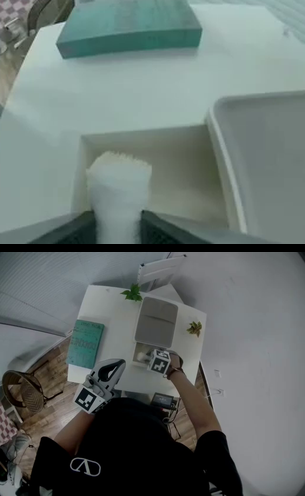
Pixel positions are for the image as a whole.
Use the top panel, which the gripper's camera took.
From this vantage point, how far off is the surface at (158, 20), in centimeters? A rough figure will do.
30 cm
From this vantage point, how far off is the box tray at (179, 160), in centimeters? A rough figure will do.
21 cm
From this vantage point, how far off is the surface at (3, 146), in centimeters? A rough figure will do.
20 cm
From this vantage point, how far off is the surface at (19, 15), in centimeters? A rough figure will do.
151 cm
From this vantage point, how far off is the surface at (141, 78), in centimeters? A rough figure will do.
27 cm
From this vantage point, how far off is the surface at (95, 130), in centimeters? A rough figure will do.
22 cm
